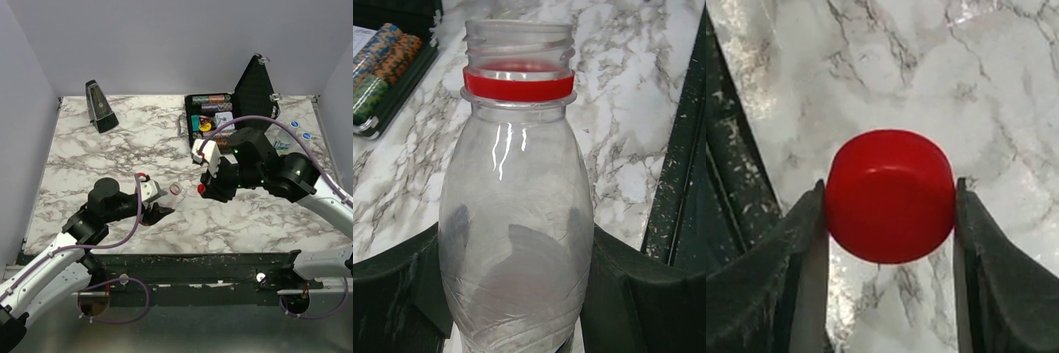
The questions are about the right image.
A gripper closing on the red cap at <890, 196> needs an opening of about 1.1 inches.
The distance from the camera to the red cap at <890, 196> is 5.2 inches.
